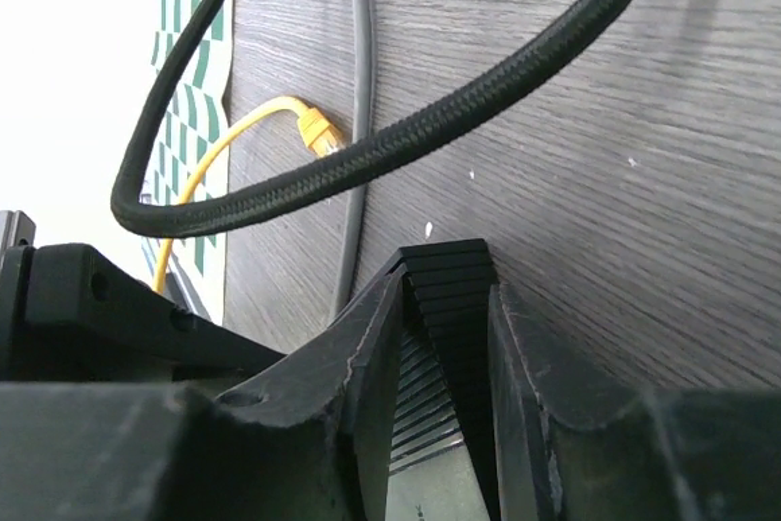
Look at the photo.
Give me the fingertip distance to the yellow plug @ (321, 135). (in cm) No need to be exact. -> 12 centimetres
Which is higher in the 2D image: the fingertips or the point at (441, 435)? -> the fingertips
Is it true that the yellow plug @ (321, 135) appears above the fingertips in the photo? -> yes
